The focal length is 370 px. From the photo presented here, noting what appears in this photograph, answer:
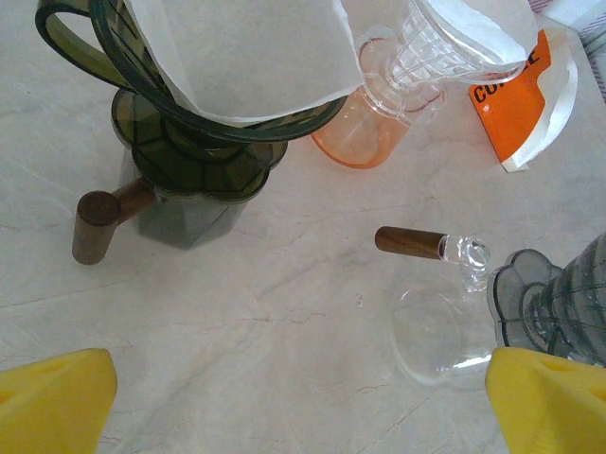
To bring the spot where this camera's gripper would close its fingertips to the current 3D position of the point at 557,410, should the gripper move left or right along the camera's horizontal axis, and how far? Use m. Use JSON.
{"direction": "right", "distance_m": 0.049}

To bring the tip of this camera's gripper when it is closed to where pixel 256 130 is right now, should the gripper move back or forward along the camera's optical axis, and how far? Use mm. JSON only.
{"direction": "forward", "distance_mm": 45}

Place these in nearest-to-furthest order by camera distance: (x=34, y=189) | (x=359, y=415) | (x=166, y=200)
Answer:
(x=166, y=200)
(x=34, y=189)
(x=359, y=415)

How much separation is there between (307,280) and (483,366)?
0.668 feet

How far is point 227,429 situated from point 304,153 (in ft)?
0.794

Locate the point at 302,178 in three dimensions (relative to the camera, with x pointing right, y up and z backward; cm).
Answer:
(0.5, 4.7, -34.8)

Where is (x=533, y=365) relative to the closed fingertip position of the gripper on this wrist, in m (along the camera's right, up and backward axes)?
(0.049, 0.006, 0.015)

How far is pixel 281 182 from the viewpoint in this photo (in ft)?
1.108

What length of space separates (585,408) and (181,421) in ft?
0.789

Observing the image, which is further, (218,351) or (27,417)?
(218,351)

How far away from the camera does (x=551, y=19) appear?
27.94 inches

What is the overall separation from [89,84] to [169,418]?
25.9 cm

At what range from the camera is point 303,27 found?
0.166 metres

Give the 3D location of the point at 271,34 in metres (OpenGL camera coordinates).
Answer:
(-0.013, 0.093, -0.178)

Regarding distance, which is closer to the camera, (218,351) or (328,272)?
(218,351)

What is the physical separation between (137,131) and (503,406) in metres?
0.195

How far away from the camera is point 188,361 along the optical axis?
0.258 meters

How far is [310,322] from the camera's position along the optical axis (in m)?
0.305

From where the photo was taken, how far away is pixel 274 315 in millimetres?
294

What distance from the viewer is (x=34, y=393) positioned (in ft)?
0.221

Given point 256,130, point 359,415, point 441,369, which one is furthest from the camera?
point 441,369

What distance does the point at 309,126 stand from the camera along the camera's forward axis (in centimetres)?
14.8

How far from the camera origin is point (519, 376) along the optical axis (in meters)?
0.081

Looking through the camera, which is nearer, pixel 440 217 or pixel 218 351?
pixel 218 351

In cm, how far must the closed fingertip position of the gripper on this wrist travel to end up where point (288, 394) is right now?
20.6

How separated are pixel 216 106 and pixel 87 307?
0.516ft

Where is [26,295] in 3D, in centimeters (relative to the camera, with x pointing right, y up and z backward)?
(-17.1, -4.2, -23.2)
